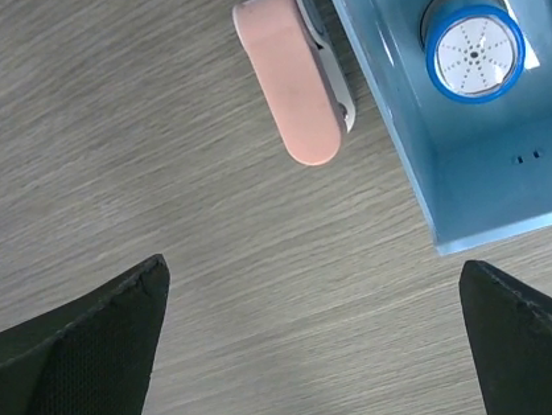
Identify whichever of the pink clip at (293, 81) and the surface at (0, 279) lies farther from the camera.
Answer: surface at (0, 279)
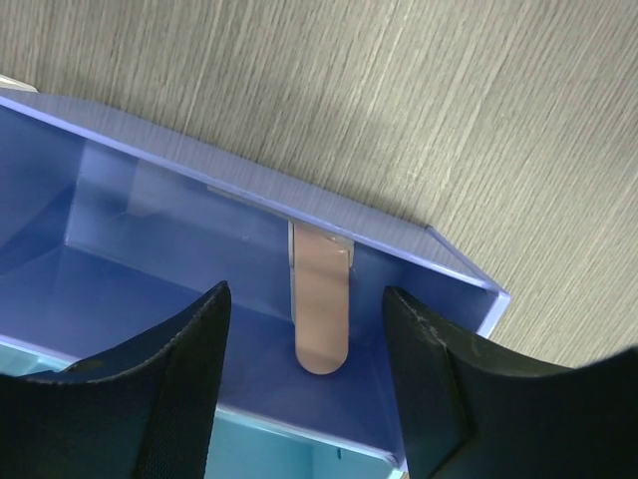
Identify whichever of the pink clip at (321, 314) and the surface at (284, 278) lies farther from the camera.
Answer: surface at (284, 278)
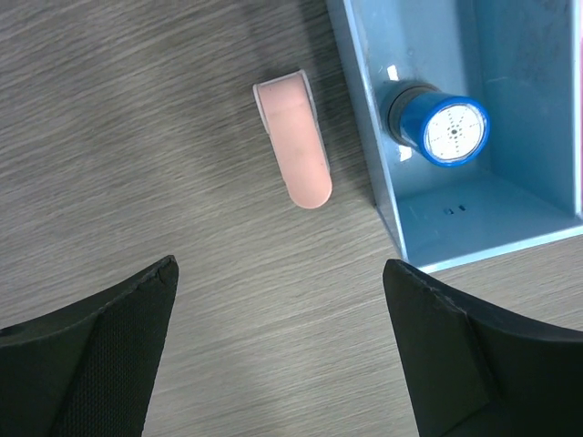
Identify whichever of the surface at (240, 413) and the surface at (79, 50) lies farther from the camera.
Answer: surface at (240, 413)
